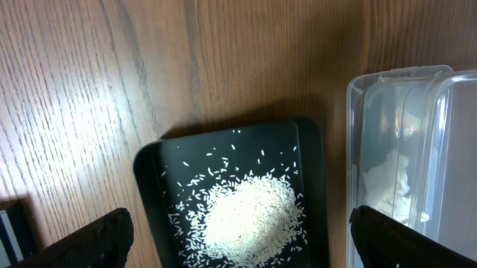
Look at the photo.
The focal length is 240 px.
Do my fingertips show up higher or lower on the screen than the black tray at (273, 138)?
lower

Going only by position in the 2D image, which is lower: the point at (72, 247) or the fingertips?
the point at (72, 247)

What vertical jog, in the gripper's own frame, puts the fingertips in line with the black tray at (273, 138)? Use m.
down by 0.055

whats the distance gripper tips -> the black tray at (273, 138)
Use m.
0.191

